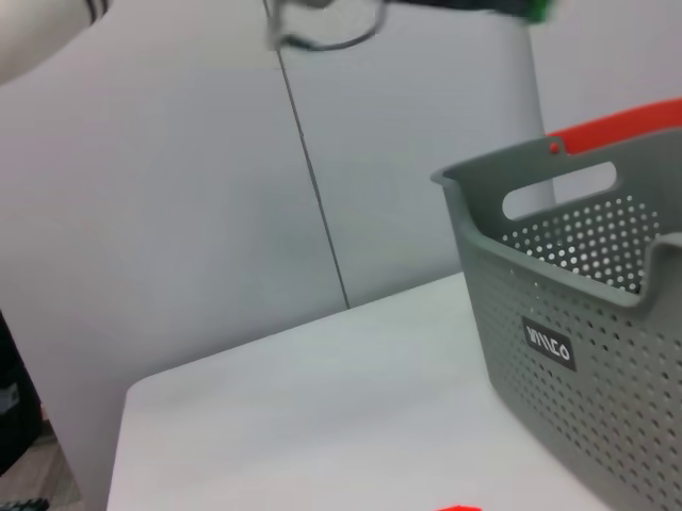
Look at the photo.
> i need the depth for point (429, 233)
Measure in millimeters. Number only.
874
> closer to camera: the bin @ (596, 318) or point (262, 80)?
bin @ (596, 318)
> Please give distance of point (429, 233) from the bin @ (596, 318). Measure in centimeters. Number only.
53.5
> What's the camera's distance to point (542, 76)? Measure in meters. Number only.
0.837
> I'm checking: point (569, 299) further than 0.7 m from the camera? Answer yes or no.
no
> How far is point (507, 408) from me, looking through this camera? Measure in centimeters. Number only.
54.2
